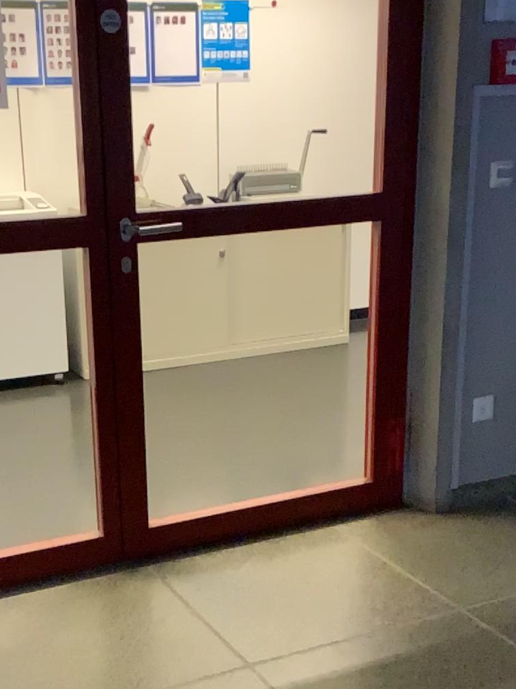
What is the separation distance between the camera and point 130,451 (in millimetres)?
3323

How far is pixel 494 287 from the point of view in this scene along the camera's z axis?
3776 mm

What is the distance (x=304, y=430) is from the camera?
474 cm

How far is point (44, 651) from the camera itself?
284 cm

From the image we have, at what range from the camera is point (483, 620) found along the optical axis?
9.97 ft

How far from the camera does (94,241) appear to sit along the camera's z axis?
3.15m

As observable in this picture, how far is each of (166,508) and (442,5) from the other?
1.85m

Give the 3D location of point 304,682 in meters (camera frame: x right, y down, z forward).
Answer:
(0.12, 0.86, 2.71)

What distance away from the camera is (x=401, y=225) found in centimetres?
362

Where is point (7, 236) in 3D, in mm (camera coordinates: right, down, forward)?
(-697, -300, 3014)

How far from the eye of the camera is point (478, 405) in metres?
3.84

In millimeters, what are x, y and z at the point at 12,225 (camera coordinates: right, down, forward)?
(-680, -327, 3005)

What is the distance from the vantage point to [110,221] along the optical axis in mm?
3144

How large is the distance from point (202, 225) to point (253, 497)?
3.07 feet
